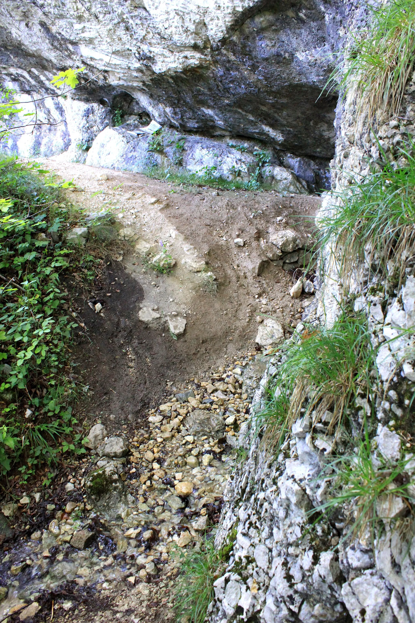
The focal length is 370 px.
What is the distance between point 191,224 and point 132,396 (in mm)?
3080

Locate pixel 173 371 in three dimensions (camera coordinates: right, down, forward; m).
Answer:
(-0.40, 0.70, 4.33)

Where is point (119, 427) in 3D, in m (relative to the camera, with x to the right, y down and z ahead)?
(-0.89, 1.18, 3.73)

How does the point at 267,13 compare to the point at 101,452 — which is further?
the point at 267,13

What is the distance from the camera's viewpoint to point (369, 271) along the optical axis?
2.06 metres

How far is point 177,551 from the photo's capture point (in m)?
2.72

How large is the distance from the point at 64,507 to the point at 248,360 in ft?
8.10

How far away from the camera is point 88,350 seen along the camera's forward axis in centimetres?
414

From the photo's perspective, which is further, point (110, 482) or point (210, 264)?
point (210, 264)

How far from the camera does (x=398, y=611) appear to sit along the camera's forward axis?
4.37 ft

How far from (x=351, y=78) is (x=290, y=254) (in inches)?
126

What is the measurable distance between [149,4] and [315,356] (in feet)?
25.2

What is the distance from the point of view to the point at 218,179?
27.5ft

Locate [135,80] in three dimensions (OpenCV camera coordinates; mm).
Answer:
(-1671, -5394, 8555)

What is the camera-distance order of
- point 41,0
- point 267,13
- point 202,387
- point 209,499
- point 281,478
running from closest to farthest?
1. point 281,478
2. point 209,499
3. point 202,387
4. point 267,13
5. point 41,0

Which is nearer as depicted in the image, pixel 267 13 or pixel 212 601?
pixel 212 601

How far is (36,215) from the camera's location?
4711 mm

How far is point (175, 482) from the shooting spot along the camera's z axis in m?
3.27

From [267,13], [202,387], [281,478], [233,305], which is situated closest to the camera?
[281,478]

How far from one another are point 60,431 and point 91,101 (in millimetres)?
9857

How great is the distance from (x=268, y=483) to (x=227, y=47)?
7.48m

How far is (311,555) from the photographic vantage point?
1.68 m

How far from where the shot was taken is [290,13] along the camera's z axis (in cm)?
614
